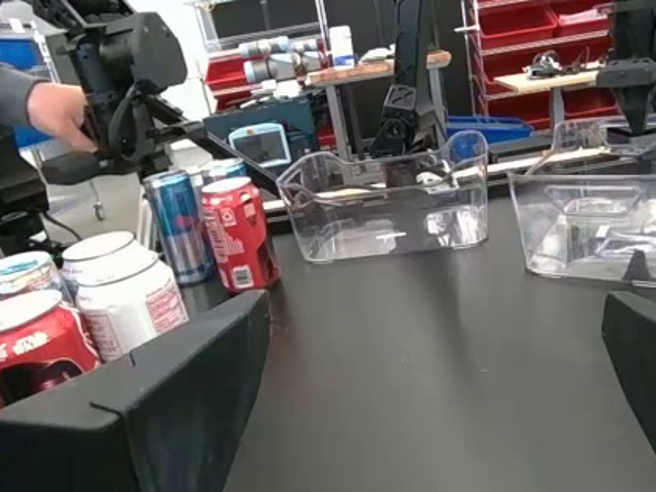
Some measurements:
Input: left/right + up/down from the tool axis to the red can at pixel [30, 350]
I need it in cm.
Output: 22.4 cm to the left, 11.9 cm down
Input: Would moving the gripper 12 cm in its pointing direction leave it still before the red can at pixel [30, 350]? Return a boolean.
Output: True
